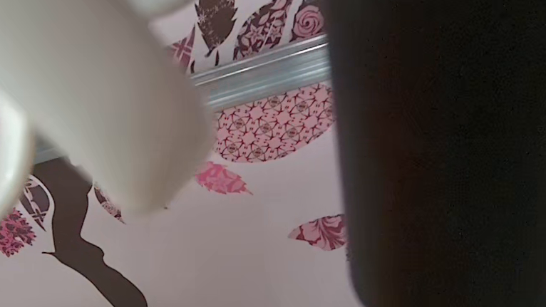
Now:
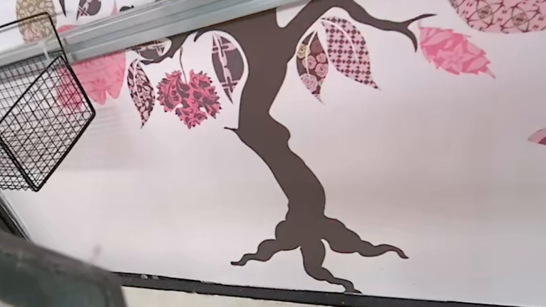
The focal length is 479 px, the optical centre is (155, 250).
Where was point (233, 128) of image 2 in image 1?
[50, 252]
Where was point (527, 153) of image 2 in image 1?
[289, 247]
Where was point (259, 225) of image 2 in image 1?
out of view
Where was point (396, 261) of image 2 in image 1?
out of view
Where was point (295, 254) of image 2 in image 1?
out of view
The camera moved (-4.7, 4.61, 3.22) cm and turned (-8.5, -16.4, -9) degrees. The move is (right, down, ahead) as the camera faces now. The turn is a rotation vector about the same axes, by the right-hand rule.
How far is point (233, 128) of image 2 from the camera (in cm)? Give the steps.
Same point in image 1: (50, 252)
Lens distortion: small, but non-square pixels can throw off triangulation
Depth by eye: about 61.7 cm
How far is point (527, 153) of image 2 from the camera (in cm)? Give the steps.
Same point in image 1: (289, 247)
Lens distortion: small, but non-square pixels can throw off triangulation
Depth by eye: about 49.3 cm
